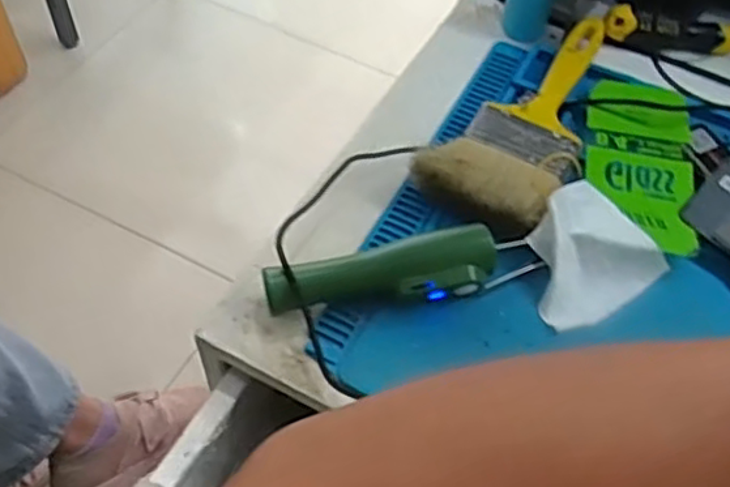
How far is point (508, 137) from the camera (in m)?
0.524
